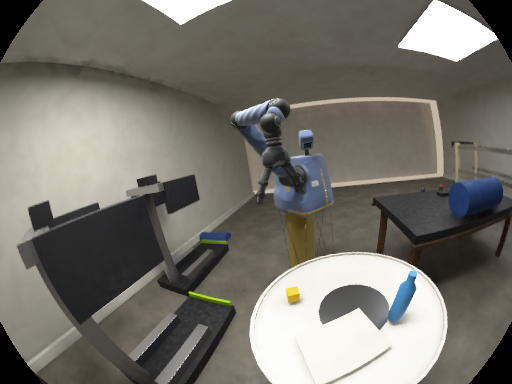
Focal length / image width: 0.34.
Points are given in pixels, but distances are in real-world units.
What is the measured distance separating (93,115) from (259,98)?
4392 mm

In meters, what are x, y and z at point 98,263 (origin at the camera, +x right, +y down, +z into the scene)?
(-0.563, 0.256, 0.396)

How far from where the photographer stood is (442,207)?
1.029 metres

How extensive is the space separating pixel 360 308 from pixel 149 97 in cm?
365.0

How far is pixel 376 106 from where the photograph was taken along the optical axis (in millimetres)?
5319

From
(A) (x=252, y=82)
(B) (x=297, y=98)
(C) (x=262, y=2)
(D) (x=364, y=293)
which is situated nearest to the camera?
(D) (x=364, y=293)

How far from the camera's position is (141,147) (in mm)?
2233

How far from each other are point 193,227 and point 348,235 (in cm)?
293.2

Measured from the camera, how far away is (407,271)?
66.0 centimetres

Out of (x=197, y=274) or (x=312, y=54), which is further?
(x=312, y=54)

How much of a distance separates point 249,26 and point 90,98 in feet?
7.546

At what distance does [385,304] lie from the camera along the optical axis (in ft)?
1.752

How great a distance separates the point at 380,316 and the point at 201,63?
11.697ft

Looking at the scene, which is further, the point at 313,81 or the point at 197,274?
the point at 313,81

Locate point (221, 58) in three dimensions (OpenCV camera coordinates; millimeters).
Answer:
(-574, -2220, 2236)

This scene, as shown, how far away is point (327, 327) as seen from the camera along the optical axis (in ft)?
1.699

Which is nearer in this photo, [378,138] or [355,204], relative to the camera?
[355,204]

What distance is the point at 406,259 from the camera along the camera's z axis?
150.6 centimetres

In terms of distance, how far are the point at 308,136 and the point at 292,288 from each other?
102.4cm

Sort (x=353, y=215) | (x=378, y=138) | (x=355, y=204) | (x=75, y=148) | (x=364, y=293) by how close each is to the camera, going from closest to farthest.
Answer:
(x=364, y=293)
(x=75, y=148)
(x=353, y=215)
(x=355, y=204)
(x=378, y=138)

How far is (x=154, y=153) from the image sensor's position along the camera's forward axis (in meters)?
2.496

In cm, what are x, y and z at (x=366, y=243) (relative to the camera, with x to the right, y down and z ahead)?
(167.6, 78.1, 217.0)

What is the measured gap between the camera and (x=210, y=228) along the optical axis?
3784mm
